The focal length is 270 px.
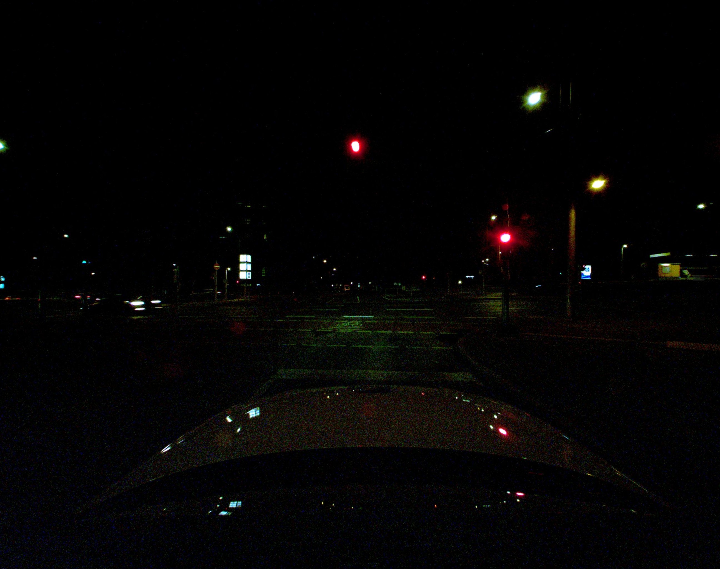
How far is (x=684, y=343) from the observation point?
236 inches

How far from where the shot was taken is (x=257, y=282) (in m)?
60.2

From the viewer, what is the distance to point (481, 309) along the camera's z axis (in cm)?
1649

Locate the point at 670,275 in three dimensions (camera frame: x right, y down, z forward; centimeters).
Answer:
(3599, -88, 3178)

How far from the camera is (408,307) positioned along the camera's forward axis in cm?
1768

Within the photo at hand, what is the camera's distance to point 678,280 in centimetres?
2982

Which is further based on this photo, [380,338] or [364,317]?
[364,317]

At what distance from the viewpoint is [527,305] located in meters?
17.9

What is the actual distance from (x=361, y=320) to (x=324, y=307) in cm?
714

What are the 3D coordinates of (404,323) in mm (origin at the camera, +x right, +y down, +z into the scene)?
(1637, 1646, 11103)

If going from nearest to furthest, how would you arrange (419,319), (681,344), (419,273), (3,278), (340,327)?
(681,344), (340,327), (419,319), (419,273), (3,278)

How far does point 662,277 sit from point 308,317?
42400 millimetres

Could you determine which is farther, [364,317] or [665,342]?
[364,317]

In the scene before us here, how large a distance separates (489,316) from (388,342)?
8.11 m

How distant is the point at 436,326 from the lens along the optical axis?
10.2 metres

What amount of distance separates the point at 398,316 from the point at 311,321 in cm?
439

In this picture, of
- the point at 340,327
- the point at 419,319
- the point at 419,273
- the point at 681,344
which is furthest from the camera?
the point at 419,273

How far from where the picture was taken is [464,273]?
204 feet

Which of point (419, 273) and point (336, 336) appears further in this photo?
point (419, 273)

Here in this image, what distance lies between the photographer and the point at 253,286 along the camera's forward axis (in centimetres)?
5498

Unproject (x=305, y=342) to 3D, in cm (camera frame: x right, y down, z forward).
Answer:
(-160, 158, 725)

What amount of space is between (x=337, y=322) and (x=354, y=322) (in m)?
0.73

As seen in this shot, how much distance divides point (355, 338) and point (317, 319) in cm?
470
